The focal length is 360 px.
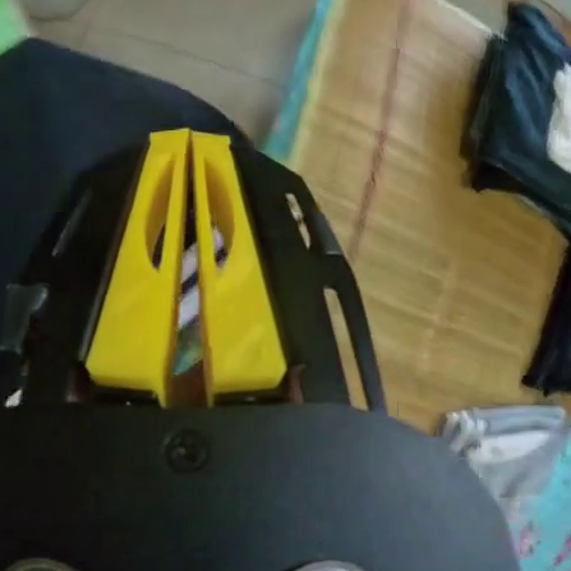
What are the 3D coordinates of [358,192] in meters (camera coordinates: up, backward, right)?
(0.113, -0.446, 0.095)

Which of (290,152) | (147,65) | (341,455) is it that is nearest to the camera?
(341,455)

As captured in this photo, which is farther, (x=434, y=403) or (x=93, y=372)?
(x=434, y=403)

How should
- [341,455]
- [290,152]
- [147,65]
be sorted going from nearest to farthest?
1. [341,455]
2. [290,152]
3. [147,65]

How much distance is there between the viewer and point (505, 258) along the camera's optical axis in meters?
0.504

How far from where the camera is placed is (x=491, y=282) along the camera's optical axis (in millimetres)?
500

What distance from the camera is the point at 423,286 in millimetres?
475

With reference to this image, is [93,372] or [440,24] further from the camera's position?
[440,24]

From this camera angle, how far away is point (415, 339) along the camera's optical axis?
1.568 ft

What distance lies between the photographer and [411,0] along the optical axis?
460 millimetres

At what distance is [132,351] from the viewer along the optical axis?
65 mm

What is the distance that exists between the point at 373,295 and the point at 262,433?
42.0 cm

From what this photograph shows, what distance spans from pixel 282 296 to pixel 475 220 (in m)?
0.502

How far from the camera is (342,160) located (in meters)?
0.439

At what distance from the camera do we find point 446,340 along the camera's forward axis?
489mm

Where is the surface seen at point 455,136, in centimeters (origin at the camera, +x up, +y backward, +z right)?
(19.9, -47.8, 26.1)

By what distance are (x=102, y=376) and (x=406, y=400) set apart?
0.487 metres

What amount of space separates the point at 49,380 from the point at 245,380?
37 millimetres

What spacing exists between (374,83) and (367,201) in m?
0.171

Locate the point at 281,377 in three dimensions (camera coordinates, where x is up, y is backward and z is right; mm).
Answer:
(-18, -70, 0)

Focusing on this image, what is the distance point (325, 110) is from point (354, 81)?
69 mm

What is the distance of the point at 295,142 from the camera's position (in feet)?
1.396
